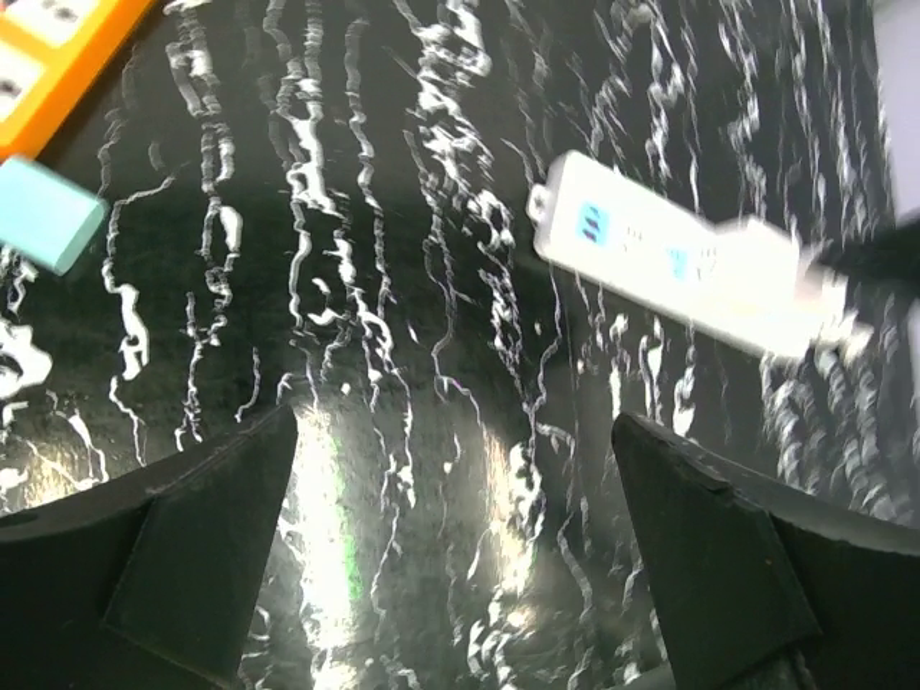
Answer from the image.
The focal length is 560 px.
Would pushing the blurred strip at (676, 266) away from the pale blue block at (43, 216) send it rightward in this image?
yes
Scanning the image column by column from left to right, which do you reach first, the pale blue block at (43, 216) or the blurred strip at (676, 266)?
the pale blue block
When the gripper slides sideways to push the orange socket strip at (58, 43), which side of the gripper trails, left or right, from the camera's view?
right
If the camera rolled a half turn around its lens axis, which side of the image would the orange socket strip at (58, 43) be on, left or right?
right
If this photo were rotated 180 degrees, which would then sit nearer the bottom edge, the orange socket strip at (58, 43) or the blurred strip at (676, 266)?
the orange socket strip
